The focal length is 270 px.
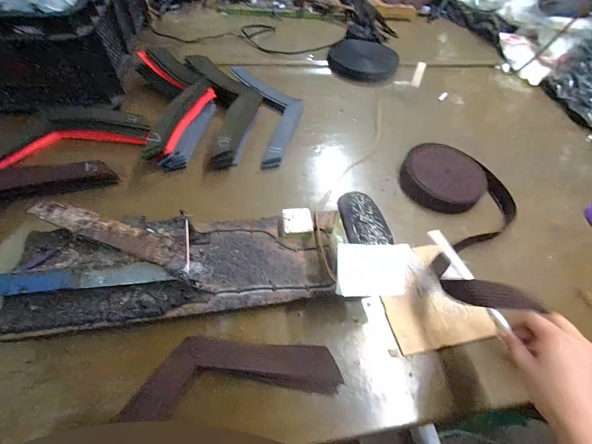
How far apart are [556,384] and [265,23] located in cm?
105.5

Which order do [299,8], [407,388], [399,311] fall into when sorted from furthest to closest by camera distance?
[299,8] → [399,311] → [407,388]

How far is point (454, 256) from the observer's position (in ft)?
1.190

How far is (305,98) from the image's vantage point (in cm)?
70.5

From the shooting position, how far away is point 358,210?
363 millimetres

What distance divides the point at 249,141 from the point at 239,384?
0.437m

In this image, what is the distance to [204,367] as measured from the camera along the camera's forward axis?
0.361m

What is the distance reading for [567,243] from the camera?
549mm

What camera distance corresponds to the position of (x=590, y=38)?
666 mm

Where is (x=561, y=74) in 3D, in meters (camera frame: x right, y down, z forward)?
(0.708, -0.394, 0.732)

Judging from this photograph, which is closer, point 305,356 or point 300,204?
point 305,356

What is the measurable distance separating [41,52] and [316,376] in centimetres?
73.0

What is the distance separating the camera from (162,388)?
0.354 m

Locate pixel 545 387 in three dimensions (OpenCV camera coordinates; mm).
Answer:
(227, 151, 250)

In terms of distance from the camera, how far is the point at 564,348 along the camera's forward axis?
0.251m

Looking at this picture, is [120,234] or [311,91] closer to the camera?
[120,234]

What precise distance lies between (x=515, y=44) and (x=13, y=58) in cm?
124.6

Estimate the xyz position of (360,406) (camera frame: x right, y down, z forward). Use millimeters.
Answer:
(83, 238, 355)

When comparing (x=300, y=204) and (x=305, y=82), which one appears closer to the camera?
(x=300, y=204)

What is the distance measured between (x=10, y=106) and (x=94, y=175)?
36.8 centimetres

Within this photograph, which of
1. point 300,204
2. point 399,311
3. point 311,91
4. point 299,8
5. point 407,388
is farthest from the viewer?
point 299,8

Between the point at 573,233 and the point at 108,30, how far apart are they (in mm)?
1002

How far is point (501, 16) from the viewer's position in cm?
84.9
